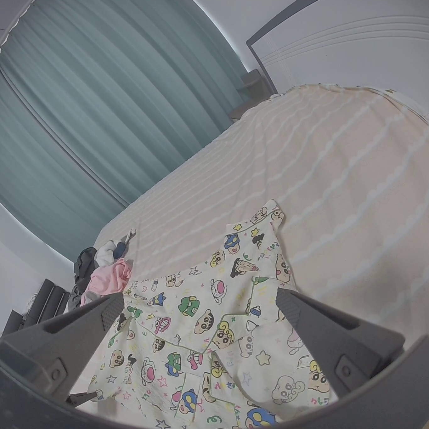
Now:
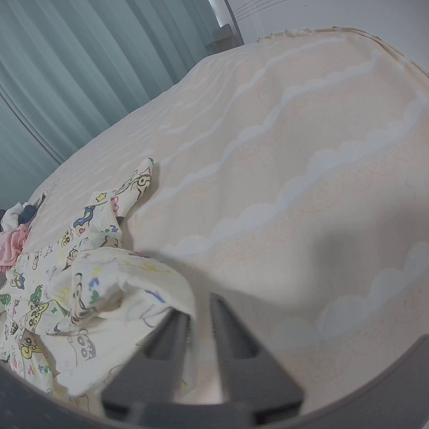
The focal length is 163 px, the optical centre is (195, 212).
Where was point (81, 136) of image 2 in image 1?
[142, 181]
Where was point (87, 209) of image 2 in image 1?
[230, 236]
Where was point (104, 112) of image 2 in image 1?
[161, 159]
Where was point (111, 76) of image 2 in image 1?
[164, 127]
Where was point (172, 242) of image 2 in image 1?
[314, 240]
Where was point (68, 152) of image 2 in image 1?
[131, 196]
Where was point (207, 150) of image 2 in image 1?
[311, 192]
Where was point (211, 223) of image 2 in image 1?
[331, 227]
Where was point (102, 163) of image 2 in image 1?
[204, 204]
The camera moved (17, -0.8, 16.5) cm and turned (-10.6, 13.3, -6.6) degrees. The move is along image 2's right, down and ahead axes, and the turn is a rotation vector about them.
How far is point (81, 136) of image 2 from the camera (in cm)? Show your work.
In image 1: (142, 181)
Lens distortion: too large to triangulate
Depth: about 116.0 cm
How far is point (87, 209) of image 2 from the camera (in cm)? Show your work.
In image 1: (230, 236)
Lens distortion: too large to triangulate
Depth: about 24.3 cm
